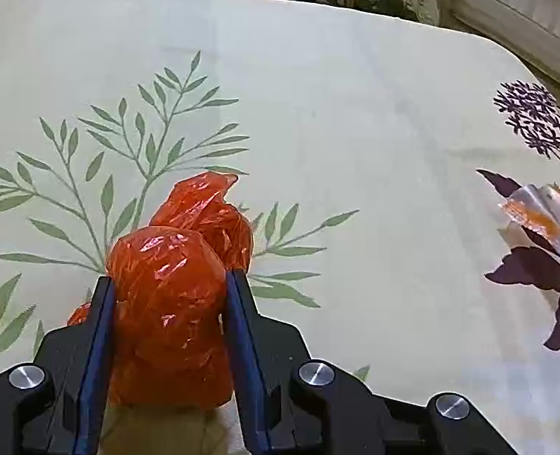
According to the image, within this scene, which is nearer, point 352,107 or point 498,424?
point 498,424

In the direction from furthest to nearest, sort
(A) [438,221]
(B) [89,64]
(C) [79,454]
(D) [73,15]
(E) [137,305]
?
(D) [73,15] > (B) [89,64] > (A) [438,221] > (E) [137,305] > (C) [79,454]

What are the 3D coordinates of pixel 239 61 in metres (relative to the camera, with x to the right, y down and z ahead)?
(-0.024, -0.107, 0.282)

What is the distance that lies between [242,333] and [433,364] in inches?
4.13

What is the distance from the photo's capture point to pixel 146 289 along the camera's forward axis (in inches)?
4.18

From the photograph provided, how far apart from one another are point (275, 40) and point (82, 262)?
8.75 inches

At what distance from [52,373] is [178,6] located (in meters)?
0.32

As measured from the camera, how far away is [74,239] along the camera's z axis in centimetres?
16.8

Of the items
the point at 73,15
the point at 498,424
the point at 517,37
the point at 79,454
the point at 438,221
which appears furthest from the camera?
the point at 517,37

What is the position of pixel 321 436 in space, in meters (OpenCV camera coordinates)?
(0.009, 0.036, 0.074)

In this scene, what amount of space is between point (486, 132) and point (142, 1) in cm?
27.9

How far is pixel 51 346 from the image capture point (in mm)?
84

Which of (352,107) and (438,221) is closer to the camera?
(438,221)

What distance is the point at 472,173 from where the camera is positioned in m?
0.26

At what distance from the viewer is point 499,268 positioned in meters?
0.21

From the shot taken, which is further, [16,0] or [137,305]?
[16,0]

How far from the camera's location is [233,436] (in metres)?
0.14

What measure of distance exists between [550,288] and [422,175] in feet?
0.31

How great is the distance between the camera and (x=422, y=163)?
25.1 centimetres

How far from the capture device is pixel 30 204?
6.81 inches

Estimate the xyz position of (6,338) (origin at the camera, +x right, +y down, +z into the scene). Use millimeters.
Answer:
(-91, 41, 134)

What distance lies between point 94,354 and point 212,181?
8.0 centimetres

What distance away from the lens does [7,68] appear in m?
0.23
